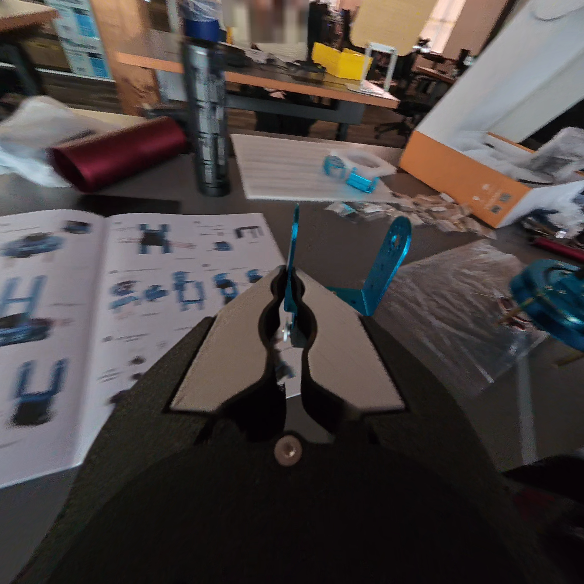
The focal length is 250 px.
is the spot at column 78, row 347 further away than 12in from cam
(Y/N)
N

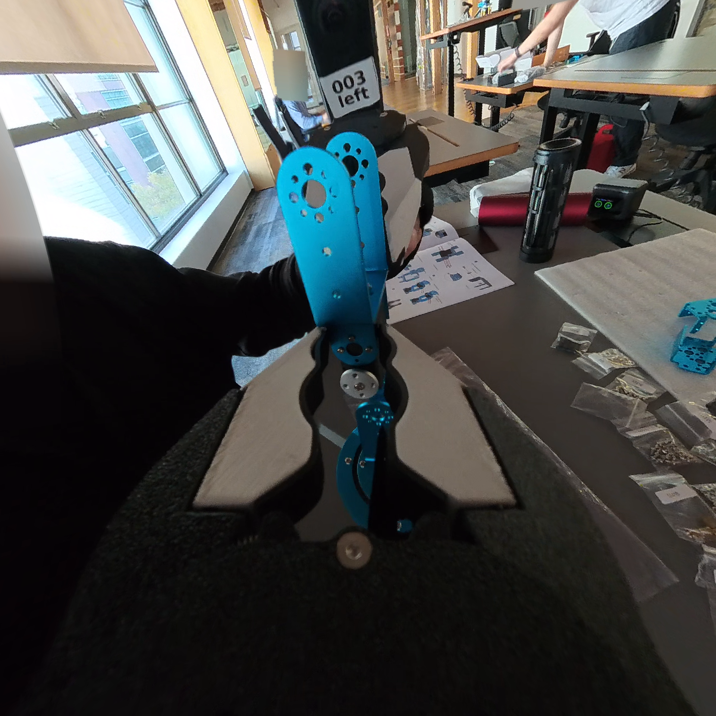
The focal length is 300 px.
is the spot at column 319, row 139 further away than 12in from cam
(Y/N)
N

